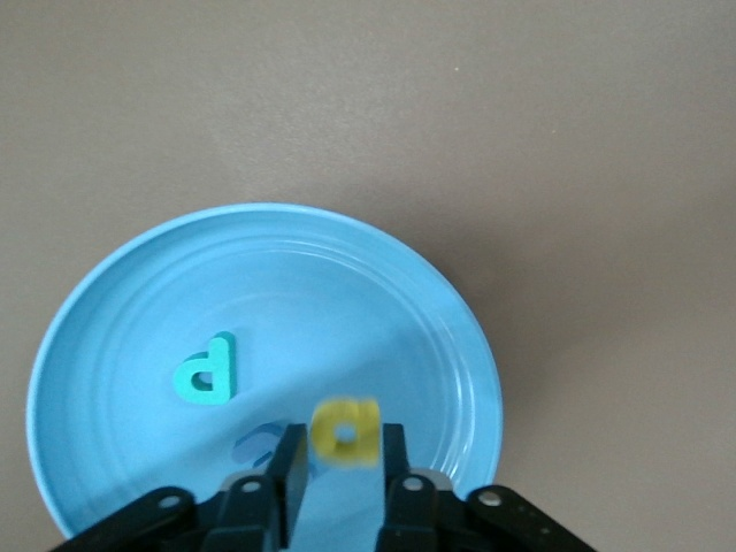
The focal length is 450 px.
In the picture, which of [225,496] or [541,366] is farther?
[541,366]

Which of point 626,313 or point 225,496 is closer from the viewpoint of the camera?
point 225,496

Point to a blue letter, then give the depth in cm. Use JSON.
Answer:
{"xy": [257, 439], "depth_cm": 20.2}

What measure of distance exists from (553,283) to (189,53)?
0.191 meters

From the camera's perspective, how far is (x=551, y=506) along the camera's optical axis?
234mm

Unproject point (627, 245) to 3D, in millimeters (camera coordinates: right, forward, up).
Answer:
(123, 212, 17)

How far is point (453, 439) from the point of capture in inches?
8.11

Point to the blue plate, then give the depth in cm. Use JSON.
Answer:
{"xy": [344, 289], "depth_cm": 19.6}

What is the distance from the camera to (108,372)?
7.52 inches

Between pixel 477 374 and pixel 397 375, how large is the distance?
0.036m

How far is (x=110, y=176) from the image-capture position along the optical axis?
0.620 ft

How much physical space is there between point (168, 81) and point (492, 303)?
0.566 feet

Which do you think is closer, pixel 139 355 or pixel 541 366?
pixel 139 355

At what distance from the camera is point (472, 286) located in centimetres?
21.0

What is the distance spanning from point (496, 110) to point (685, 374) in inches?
6.51

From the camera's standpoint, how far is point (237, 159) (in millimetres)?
192

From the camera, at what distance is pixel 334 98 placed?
0.190m

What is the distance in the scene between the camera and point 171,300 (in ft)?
0.627

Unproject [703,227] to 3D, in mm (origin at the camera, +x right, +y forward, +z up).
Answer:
(160, 213, 26)
